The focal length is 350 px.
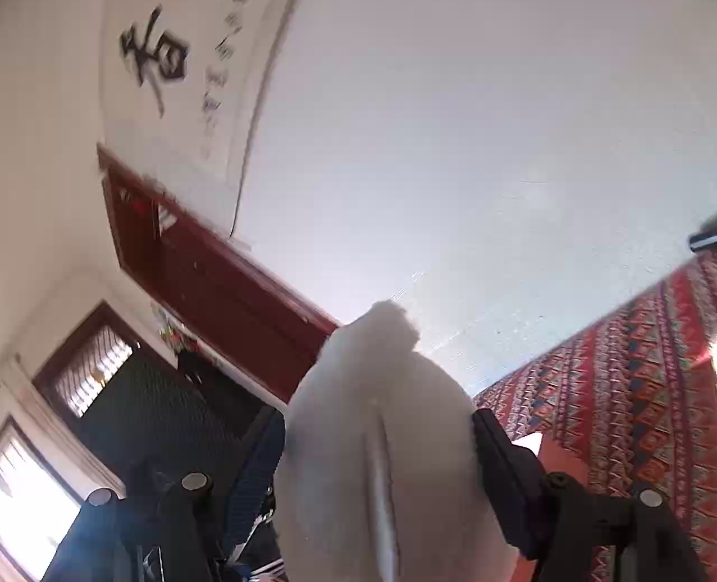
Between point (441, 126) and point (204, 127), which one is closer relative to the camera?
point (441, 126)

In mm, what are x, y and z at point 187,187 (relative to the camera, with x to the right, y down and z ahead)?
(-501, -311, 892)

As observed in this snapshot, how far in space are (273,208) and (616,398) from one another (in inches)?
31.67

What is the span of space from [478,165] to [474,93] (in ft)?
0.397

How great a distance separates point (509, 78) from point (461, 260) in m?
0.351

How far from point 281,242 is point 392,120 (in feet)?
1.466

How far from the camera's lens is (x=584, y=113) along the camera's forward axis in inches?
14.22

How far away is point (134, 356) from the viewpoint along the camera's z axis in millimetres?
2181

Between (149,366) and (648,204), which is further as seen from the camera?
(149,366)

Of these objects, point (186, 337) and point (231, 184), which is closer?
point (231, 184)

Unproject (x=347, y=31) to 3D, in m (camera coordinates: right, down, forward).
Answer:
(-0.023, -0.425, 0.445)

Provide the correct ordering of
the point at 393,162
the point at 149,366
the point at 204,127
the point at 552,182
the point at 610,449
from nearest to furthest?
the point at 610,449 < the point at 552,182 < the point at 393,162 < the point at 204,127 < the point at 149,366

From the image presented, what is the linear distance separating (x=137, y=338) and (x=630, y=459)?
2826mm

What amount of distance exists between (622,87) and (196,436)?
264.0 centimetres

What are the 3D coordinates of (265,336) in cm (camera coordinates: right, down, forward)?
(-49.9, 23.7, 179.5)

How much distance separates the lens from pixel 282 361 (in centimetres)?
176.6

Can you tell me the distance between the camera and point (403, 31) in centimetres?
41.2

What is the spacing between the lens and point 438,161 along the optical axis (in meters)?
0.534

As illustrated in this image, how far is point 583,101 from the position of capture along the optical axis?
0.351 metres

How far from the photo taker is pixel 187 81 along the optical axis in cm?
63.3

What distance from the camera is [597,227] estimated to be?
0.451 m

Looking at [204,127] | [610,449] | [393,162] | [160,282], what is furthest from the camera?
[160,282]

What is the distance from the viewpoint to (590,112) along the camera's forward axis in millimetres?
354
